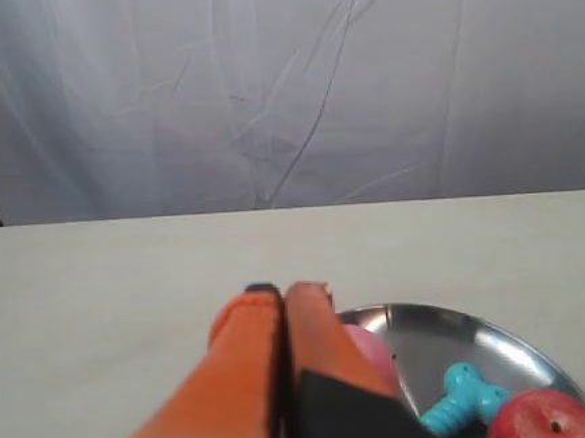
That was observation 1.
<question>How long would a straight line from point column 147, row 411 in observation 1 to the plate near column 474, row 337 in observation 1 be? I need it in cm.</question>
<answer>about 28.7 centimetres</answer>
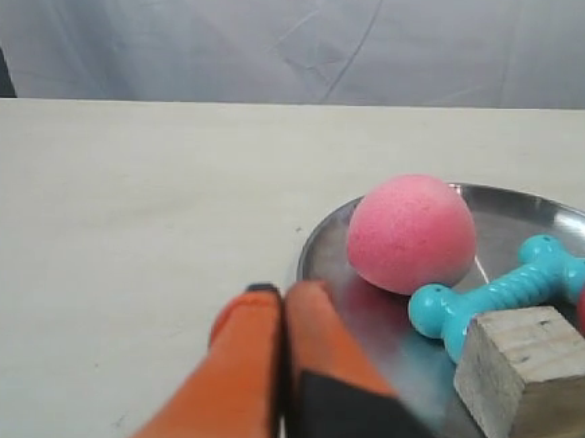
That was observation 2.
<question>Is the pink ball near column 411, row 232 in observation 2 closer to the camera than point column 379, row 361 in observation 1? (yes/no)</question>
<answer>yes</answer>
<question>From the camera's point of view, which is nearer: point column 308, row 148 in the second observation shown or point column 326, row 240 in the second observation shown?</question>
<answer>point column 326, row 240 in the second observation shown</answer>
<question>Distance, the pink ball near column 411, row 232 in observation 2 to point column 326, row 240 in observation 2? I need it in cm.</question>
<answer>about 8.5 centimetres</answer>
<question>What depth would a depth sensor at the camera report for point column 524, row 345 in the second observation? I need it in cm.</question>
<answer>about 33.5 centimetres</answer>
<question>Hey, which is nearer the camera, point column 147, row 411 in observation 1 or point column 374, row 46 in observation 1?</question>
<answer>point column 147, row 411 in observation 1</answer>
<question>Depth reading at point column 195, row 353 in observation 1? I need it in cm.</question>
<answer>about 60.2 centimetres</answer>
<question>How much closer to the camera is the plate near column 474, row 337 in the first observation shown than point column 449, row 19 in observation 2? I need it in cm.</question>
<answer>20.0 centimetres</answer>
